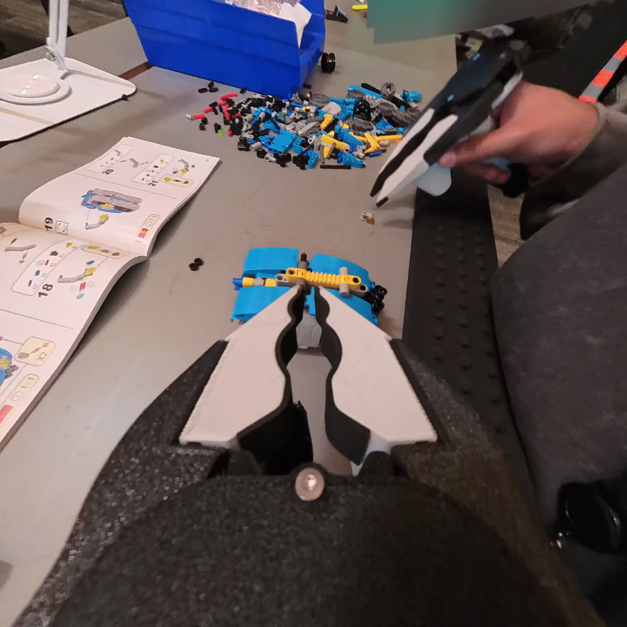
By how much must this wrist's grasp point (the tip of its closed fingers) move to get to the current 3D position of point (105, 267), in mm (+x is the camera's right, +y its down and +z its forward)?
(-178, -25, 73)

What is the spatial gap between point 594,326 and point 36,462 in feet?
1.189

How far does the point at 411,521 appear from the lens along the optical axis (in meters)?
0.047

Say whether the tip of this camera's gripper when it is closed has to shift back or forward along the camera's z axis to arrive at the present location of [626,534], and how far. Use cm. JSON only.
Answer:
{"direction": "back", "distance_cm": 2.0}

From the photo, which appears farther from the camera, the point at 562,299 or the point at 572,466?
the point at 562,299

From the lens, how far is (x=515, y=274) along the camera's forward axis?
0.769ft

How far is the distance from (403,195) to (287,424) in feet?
1.256

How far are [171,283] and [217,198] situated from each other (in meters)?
0.133

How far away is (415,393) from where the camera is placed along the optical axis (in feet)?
0.246

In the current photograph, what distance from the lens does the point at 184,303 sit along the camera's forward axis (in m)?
0.239

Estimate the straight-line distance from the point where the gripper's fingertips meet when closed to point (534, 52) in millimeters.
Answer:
287

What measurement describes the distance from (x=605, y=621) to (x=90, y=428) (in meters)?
0.321

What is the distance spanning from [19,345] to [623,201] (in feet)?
1.441

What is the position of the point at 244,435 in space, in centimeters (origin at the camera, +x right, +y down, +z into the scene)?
(-1.7, 3.0, 6.4)

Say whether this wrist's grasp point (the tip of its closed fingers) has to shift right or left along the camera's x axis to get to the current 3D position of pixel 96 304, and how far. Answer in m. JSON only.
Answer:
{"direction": "left", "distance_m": 0.175}

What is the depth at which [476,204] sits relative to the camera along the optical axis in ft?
1.148

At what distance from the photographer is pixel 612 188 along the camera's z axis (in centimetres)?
19.0

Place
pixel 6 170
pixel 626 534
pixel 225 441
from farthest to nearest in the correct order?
pixel 6 170 > pixel 626 534 > pixel 225 441

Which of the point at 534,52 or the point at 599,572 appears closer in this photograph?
the point at 599,572

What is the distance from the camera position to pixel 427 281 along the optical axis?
27.0cm

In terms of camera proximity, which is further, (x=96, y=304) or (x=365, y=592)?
(x=96, y=304)

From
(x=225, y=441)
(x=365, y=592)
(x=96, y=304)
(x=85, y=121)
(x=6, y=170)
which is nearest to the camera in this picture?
(x=365, y=592)

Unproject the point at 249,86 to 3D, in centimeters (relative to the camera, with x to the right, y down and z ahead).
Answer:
(-11.3, -40.3, 46.7)

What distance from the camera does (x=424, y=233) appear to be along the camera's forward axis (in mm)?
312

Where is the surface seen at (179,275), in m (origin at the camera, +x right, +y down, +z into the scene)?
(-0.129, -0.037, 0.253)

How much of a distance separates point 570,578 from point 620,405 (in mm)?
113

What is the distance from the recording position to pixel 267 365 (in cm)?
8.4
